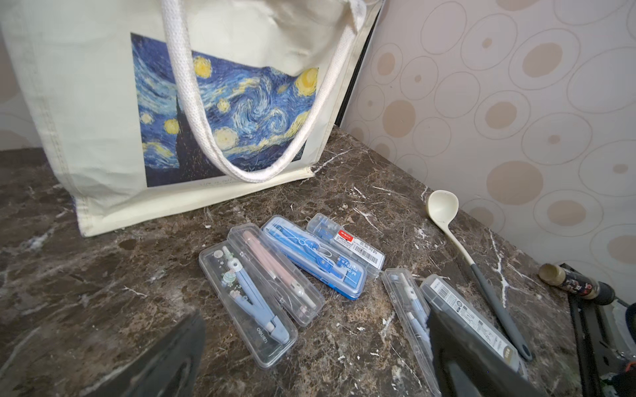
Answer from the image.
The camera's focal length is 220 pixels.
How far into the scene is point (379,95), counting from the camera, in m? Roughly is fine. 0.72 m
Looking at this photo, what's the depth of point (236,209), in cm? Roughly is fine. 35 cm
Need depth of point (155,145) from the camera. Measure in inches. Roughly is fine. 9 in
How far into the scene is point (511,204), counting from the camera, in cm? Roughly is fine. 56 cm
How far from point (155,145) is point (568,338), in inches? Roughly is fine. 25 in
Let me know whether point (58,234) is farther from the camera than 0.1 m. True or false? true
